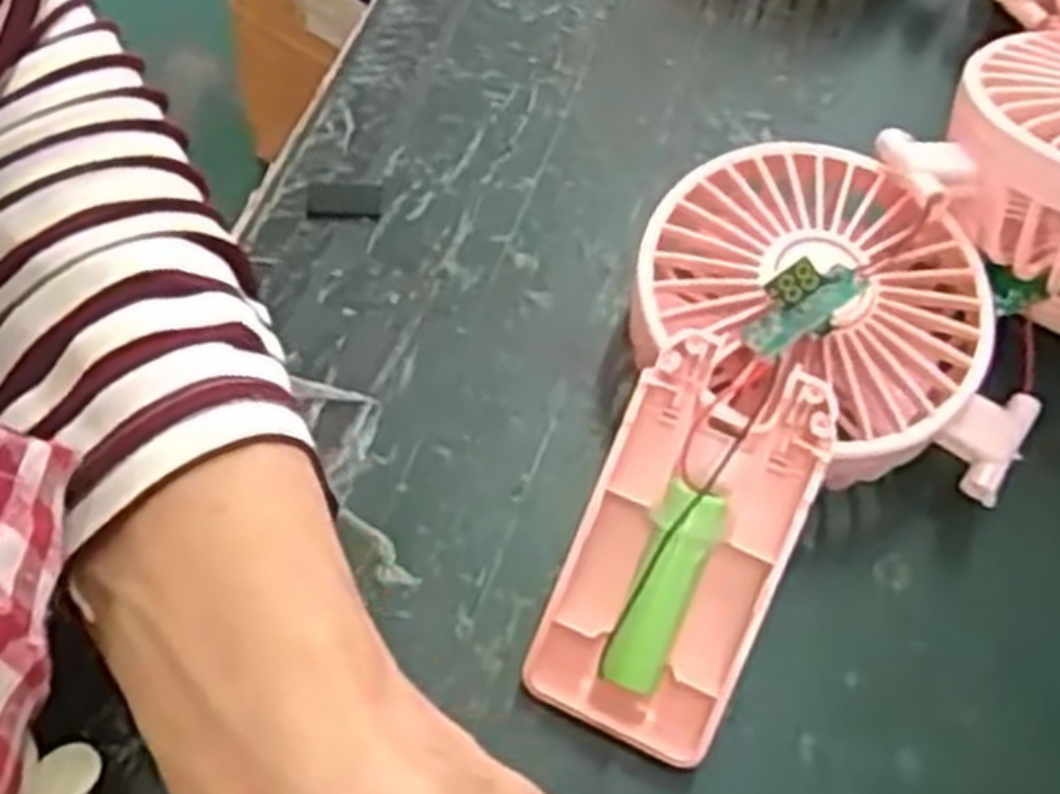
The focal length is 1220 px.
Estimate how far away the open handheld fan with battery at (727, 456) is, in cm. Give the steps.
Endpoints: (857, 152), (684, 772)
Physical span ≈ 15.9 cm
Span in the image = √((857 - 684)² + (772 - 152)²) = 644 px
Distance = focal length × physical span / span in the image = 1220 × 15.9 / 644 = 30.1 cm
